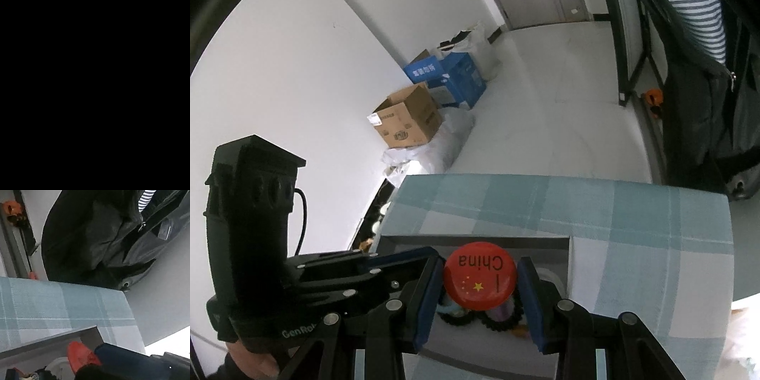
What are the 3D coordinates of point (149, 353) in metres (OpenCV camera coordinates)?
(0.131, 0.148, 0.468)

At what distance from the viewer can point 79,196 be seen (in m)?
0.438

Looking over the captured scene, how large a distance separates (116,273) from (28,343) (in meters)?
0.312

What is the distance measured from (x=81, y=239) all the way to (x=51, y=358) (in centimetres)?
27.1

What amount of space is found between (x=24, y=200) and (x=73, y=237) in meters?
0.787

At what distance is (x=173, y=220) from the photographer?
0.362 m

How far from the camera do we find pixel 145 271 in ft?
1.421

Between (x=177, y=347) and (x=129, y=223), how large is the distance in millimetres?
271

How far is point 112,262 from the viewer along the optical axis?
42.7 centimetres

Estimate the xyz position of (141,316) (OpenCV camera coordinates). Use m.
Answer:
(0.110, 0.066, 0.490)

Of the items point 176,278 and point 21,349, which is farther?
point 176,278

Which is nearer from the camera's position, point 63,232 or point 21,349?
point 21,349

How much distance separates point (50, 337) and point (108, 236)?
285 millimetres

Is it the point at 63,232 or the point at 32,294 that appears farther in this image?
the point at 63,232

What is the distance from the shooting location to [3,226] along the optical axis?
861mm

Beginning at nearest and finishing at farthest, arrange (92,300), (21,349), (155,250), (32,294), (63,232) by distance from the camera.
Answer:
(21,349) → (32,294) → (92,300) → (155,250) → (63,232)

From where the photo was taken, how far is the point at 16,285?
9.10 inches

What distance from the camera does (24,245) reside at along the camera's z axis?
939 mm

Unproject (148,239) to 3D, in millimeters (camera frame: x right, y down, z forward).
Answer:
(103, -86, 390)

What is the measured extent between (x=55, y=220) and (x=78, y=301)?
0.966 ft

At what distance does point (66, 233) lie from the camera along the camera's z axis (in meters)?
0.447

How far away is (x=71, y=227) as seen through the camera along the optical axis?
17.19 inches

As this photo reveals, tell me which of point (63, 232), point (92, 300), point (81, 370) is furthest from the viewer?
point (63, 232)
